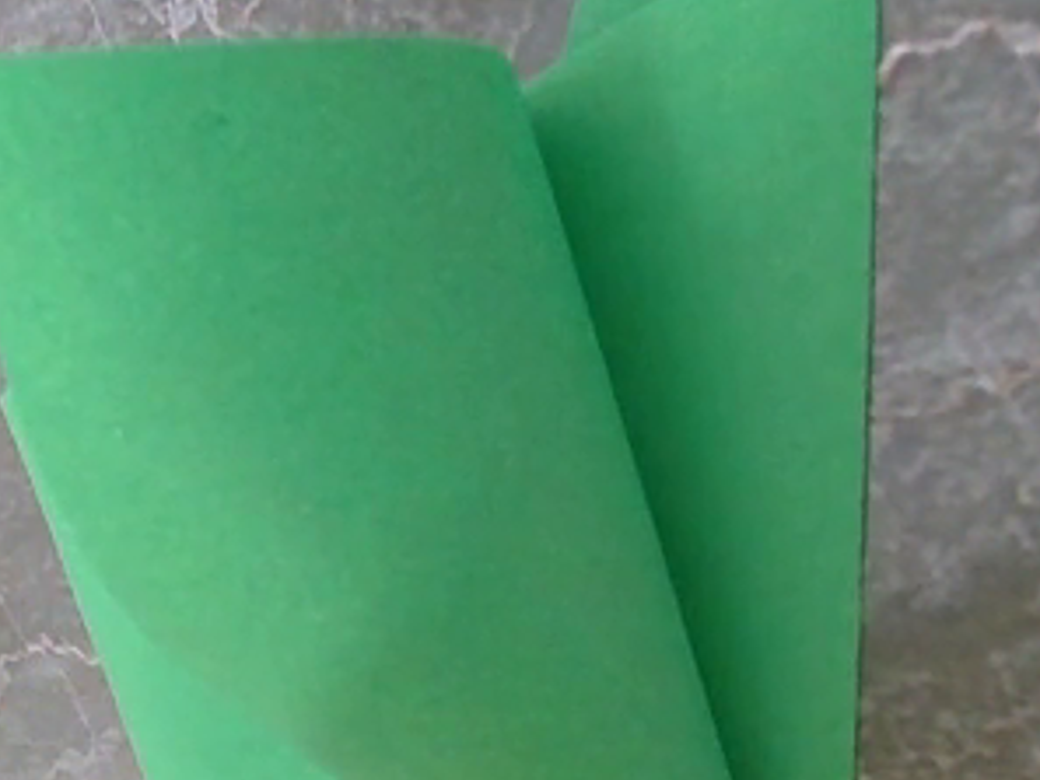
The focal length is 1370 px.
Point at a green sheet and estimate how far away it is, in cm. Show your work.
Position in the image: (435, 403)
Edges: (12, 416), (863, 432)
Size in the image = √((863 − 12)² + (432 − 416)²) = 851 px
True size ≈ 4.1 cm
Distance = focal length × true size ÷ size in the image = 1370 × 4.1 ÷ 851 = 6.6 cm
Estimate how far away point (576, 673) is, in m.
0.07
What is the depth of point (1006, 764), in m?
0.07
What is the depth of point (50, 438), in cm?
6.3
